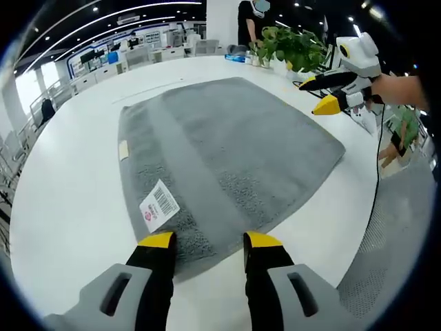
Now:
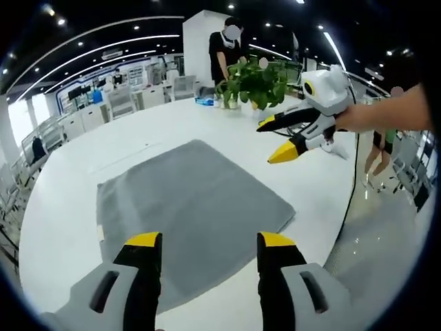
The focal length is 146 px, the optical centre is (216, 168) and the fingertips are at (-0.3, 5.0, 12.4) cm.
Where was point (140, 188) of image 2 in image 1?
[180, 107]
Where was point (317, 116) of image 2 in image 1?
[354, 78]
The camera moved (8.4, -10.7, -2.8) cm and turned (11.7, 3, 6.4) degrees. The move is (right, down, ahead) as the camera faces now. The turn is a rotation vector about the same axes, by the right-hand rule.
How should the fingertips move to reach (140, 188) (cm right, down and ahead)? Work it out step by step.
Same point in image 1: (180, 107)
Lens distortion: too large to triangulate
Depth by eye ~ 31.1 cm
Right of the camera ~ -17.7 cm
Down from the camera ~ 4.8 cm
From the fingertips = (right, down, depth) - fingertips = (-17.7, 4.8, 31.1) - (-0.3, 5.0, 12.4) = (-17.4, -0.2, 18.7) cm
If I closed now, would that point be between the fingertips? no
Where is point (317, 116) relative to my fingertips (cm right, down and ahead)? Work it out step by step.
Same point in image 1: (354, 78)
Lens distortion: too large to triangulate
Depth by eye ~ 21.5 cm
Right of the camera ~ 19.2 cm
Down from the camera ~ -9.7 cm
From the fingertips = (right, down, depth) - fingertips = (19.2, -9.7, 21.5) - (-0.3, 5.0, 12.4) = (19.5, -14.7, 9.1) cm
If I closed now, would that point be between the fingertips? no
